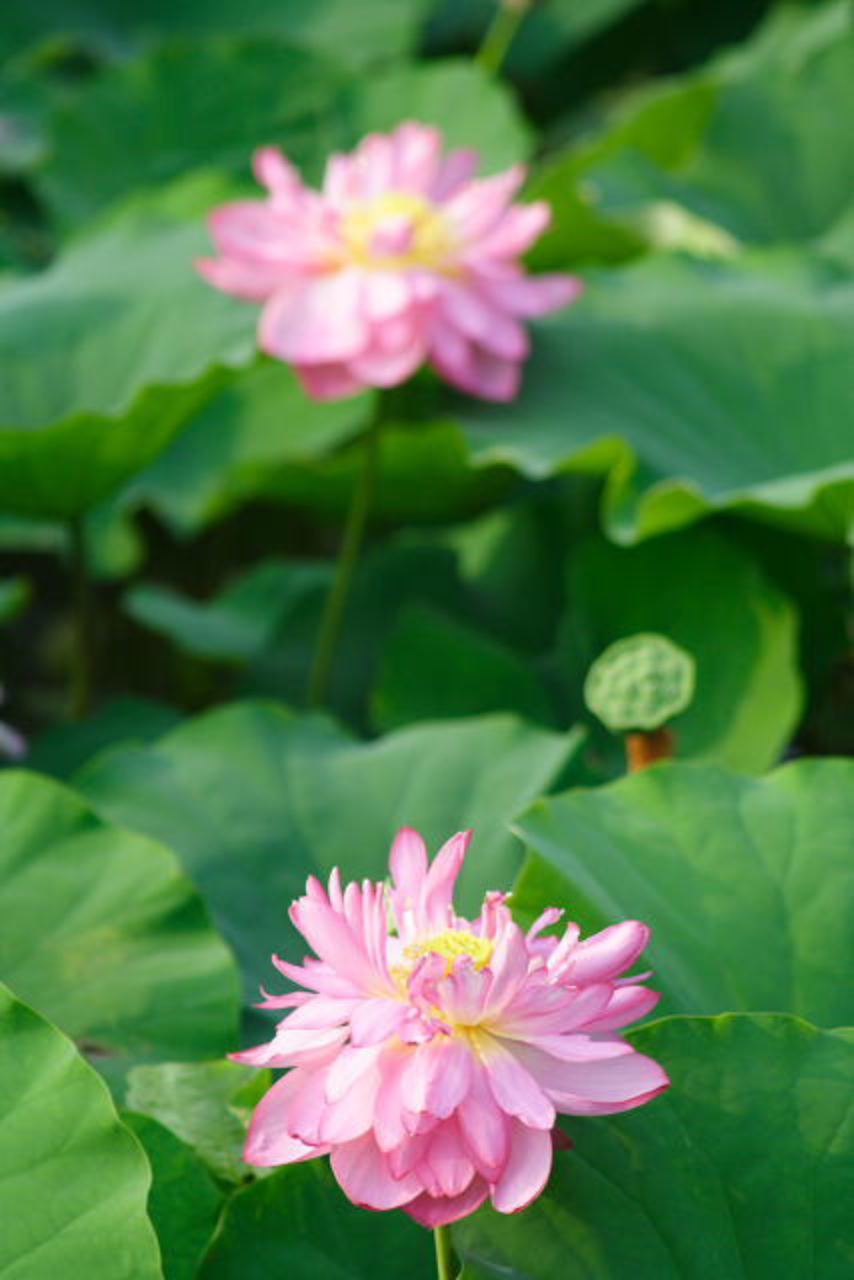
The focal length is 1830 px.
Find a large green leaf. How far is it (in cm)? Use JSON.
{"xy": [323, 807], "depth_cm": 105.9}
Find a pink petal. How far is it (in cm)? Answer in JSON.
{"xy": [595, 1081], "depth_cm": 71.3}
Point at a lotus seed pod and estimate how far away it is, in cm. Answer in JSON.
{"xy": [641, 683], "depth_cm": 95.3}
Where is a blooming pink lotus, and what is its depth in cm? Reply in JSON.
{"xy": [445, 1043], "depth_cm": 70.8}
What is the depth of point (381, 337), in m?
1.135
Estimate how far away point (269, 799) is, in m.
1.062
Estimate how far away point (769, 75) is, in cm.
156.6
